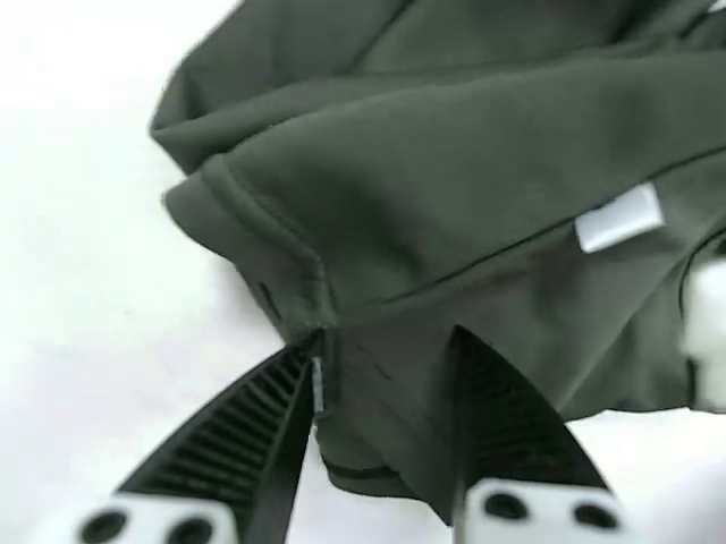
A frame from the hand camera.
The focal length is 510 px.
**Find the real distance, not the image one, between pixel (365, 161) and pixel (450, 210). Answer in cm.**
2.6

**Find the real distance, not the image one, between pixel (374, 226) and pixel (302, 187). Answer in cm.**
2.2

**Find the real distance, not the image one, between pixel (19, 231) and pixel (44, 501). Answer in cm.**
11.4

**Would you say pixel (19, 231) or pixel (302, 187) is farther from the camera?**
pixel (19, 231)

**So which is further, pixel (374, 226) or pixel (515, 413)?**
pixel (374, 226)

